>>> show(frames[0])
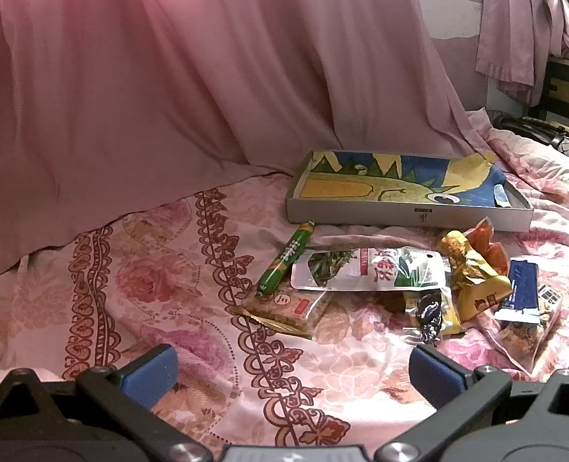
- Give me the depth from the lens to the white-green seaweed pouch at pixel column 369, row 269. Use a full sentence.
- The distance between the lens and the white-green seaweed pouch at pixel column 369, row 269 is 357 millimeters.
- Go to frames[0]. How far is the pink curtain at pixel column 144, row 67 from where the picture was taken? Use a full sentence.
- The pink curtain at pixel column 144, row 67 has a depth from the camera of 570 millimeters.
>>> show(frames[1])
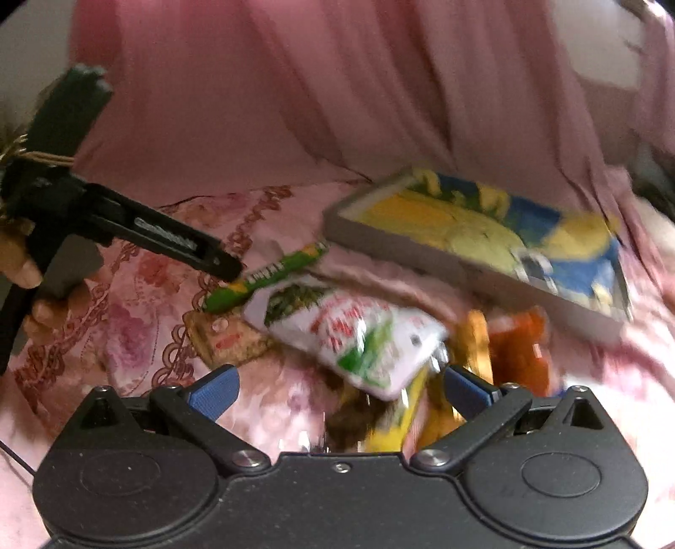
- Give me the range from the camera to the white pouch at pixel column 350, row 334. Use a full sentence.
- The white pouch at pixel column 350, row 334 has a depth from the camera of 226 millimeters.
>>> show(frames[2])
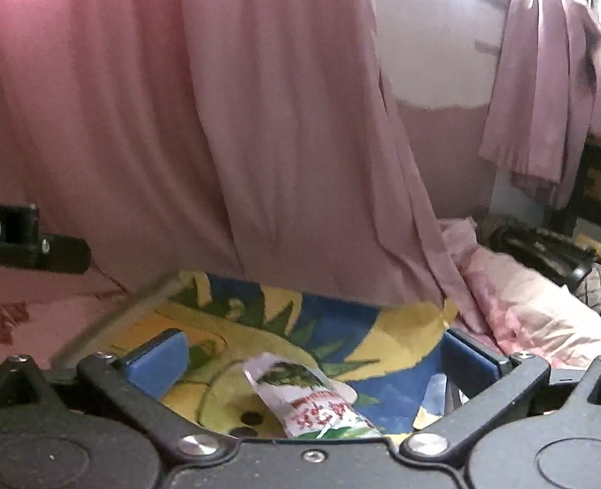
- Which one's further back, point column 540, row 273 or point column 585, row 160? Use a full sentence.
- Between point column 585, row 160 and point column 540, row 273, the one that lies farther from the camera is point column 585, row 160.
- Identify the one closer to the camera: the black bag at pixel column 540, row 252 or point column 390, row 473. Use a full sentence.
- Comparing how far the black bag at pixel column 540, row 252 and point column 390, row 473 are from the camera, the nearer is point column 390, row 473.
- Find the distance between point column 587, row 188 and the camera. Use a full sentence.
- From the viewpoint of this photo, point column 587, row 188 is 709 millimeters away.
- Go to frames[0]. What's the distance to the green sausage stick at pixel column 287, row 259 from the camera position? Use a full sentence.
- The z-distance from the camera to the green sausage stick at pixel column 287, row 259 is 378 millimeters.
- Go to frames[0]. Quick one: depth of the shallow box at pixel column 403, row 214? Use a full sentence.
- In camera coordinates, the shallow box at pixel column 403, row 214 has a depth of 459 millimeters.
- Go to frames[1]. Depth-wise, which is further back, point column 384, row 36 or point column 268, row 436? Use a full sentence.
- Measured from the camera, the farther of point column 384, row 36 and point column 268, row 436 is point column 384, row 36.
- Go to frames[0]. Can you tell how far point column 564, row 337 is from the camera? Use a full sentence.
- The depth of point column 564, row 337 is 290 millimeters.
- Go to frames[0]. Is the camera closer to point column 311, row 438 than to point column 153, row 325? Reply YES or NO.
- YES
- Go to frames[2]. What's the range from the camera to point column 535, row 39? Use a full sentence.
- The estimated depth of point column 535, row 39 from the camera is 598 millimeters.
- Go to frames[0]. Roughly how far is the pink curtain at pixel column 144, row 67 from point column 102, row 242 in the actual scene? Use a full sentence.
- Point column 102, row 242 lies at a distance from the pink curtain at pixel column 144, row 67 of about 330 millimeters.
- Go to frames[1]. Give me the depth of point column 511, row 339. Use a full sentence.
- From where the picture was taken, point column 511, row 339 is about 204 millimeters away.
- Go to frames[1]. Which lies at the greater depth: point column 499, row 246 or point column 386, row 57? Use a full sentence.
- Between point column 499, row 246 and point column 386, row 57, the object deeper in the scene is point column 386, row 57.
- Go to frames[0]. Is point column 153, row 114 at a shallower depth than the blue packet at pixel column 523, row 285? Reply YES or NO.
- NO
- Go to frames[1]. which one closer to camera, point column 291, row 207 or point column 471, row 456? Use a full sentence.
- Of point column 291, row 207 and point column 471, row 456, the shallower in depth is point column 471, row 456.
